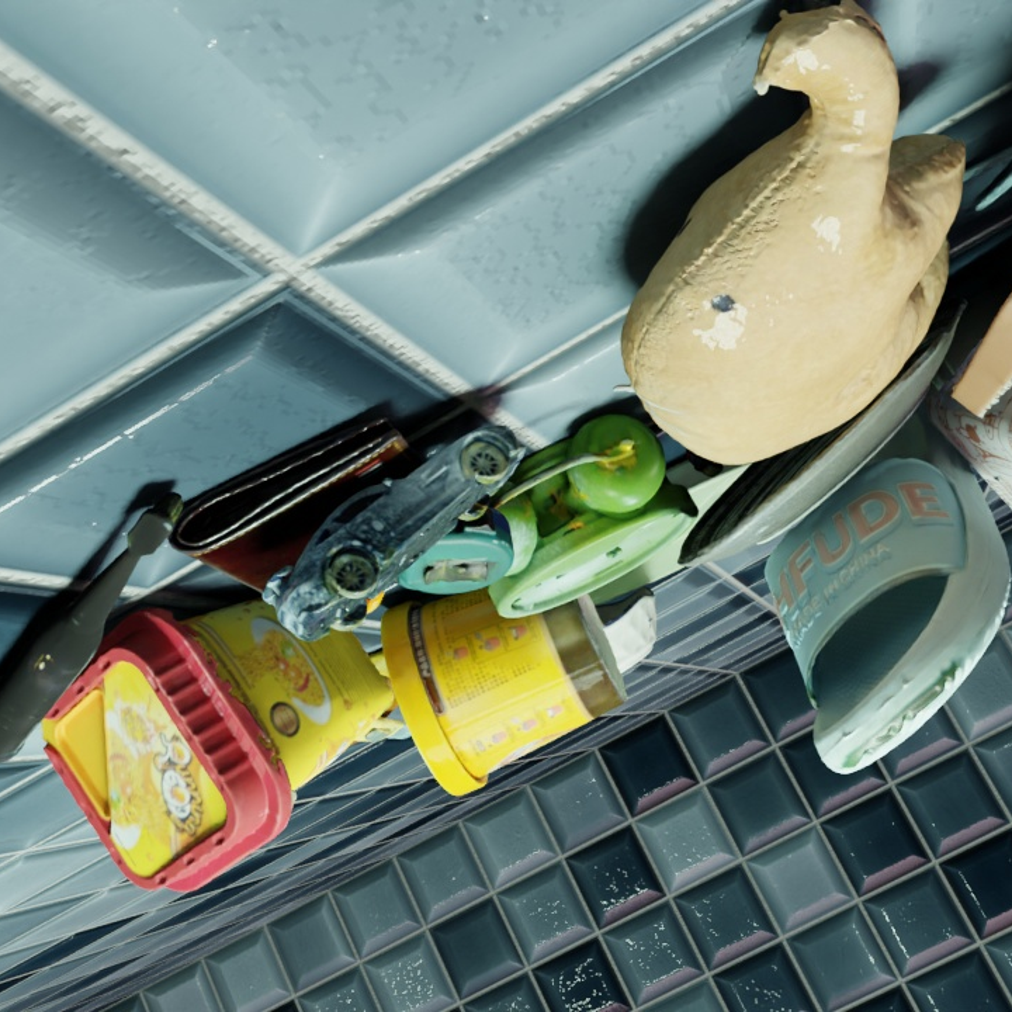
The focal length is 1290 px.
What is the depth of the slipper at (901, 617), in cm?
60.4
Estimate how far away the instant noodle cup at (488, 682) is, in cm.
76.2
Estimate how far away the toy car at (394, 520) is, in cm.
51.3
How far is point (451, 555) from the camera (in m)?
0.56
